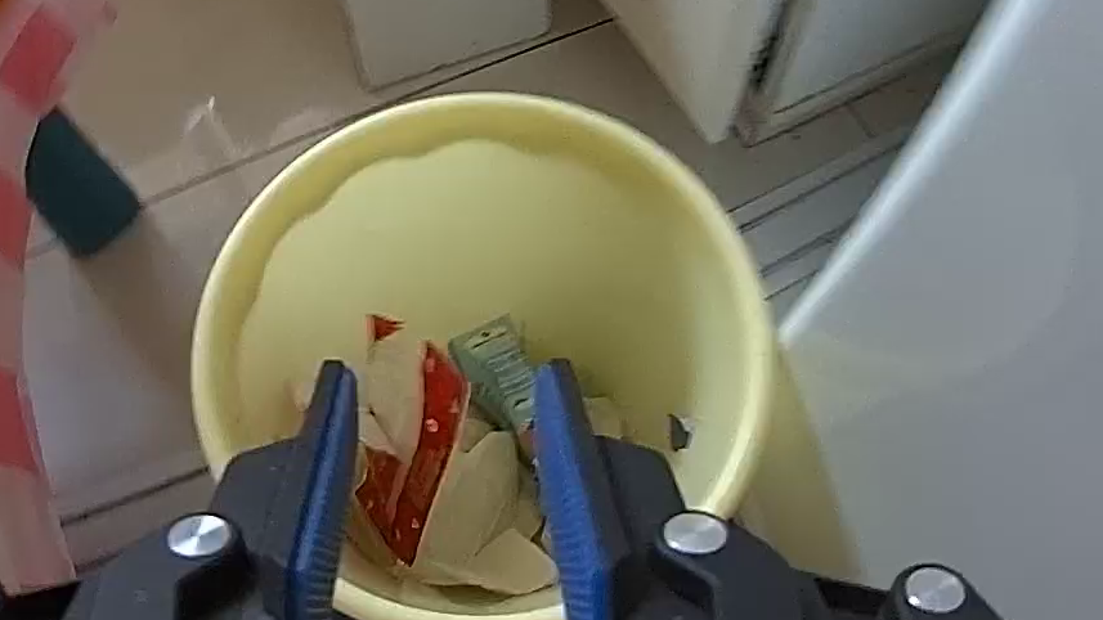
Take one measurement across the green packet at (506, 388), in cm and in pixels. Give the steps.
Actual size ≈ 6.9 cm
Endpoints: (476, 328), (527, 429)
Size in pixels = √((527 − 476)² + (429 − 328)²) = 113 px
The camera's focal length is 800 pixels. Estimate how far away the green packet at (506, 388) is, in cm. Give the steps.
Distance = focal length × actual size ÷ size in pixels = 800 × 6.9 ÷ 113 = 48.8 cm
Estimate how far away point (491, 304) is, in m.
0.460
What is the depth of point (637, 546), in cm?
7.7
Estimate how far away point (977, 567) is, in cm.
18.2
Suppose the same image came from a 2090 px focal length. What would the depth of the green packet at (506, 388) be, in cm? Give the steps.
Distance = focal length × actual size ÷ size in pixels = 2090 × 6.9 ÷ 113 = 127.6 cm
